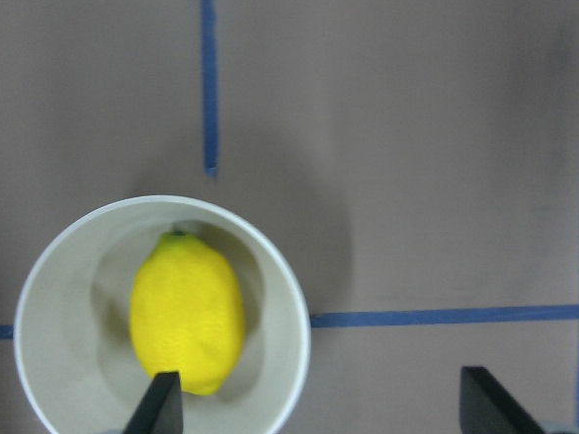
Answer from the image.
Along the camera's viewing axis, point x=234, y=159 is 29.8 cm out.
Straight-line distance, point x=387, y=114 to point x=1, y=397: 32.4 cm.
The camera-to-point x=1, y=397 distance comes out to 31.4 cm.
